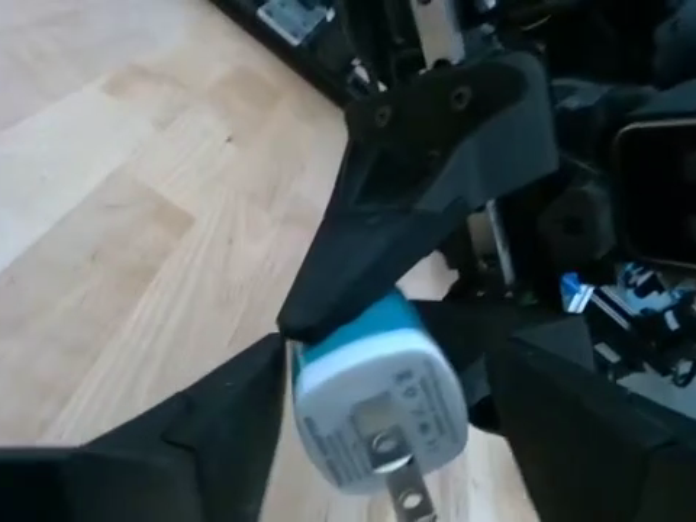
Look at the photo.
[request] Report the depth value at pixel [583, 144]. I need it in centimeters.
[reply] 13.5 cm.
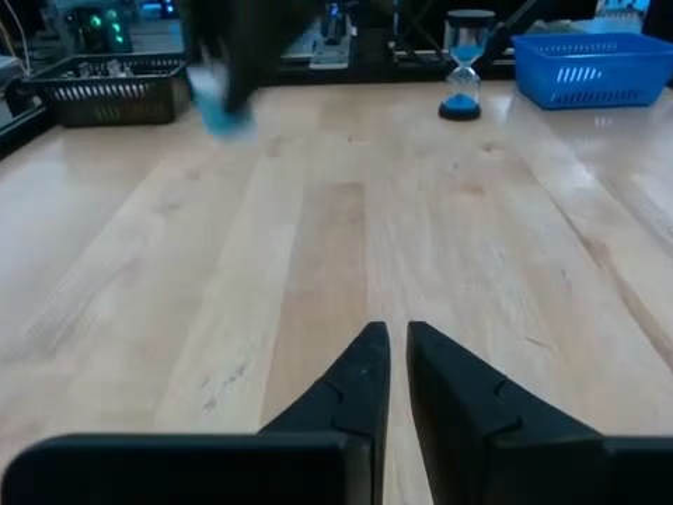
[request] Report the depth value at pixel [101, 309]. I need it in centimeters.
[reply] 25.9 cm.
